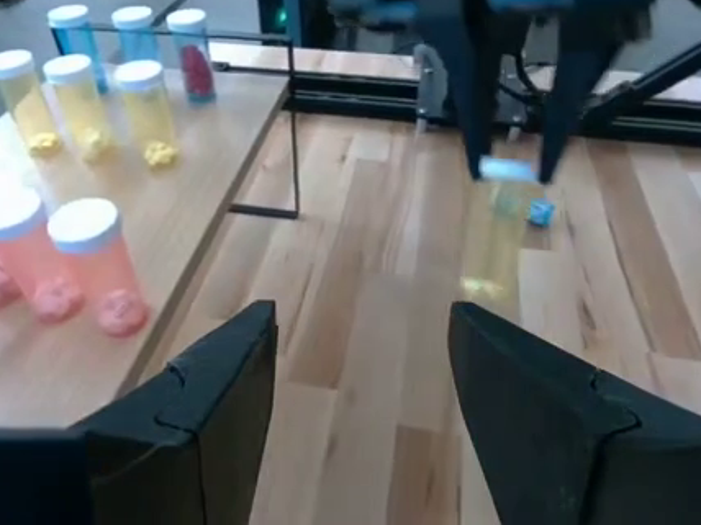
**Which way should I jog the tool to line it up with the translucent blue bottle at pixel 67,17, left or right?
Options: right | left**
left

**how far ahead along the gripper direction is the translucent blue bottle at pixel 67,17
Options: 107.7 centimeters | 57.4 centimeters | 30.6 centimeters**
30.6 centimeters

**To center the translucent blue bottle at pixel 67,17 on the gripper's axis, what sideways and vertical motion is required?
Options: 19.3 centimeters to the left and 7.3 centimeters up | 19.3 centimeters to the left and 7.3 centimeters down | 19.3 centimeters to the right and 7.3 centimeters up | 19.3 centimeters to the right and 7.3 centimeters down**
19.3 centimeters to the left and 7.3 centimeters up

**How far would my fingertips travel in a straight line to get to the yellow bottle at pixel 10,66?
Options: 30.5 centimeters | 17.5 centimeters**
30.5 centimeters

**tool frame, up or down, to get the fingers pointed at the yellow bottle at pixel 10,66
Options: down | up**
up

